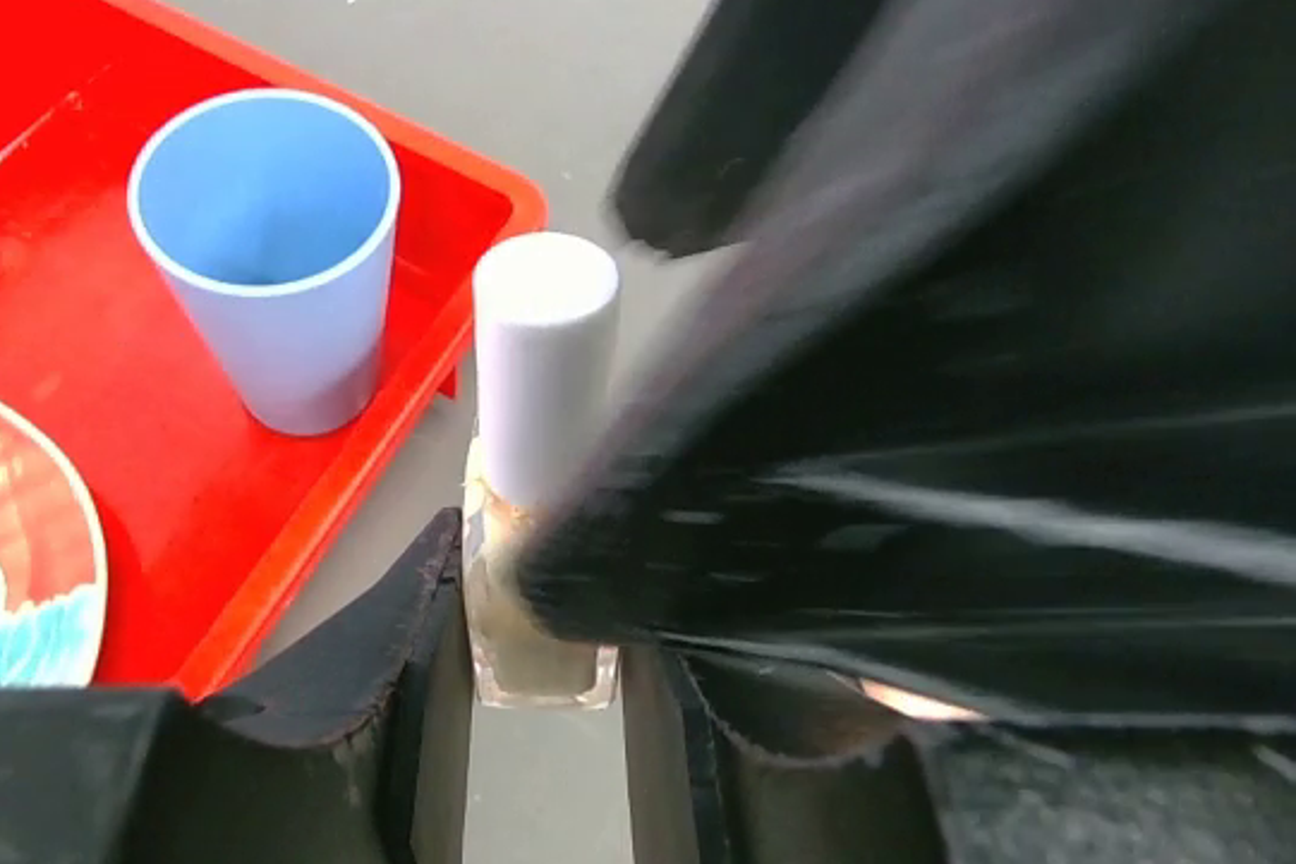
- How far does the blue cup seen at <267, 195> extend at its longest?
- 12.0 centimetres
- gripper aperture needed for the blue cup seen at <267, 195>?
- 8.4 centimetres
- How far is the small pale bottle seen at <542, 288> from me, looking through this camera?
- 9.4 centimetres
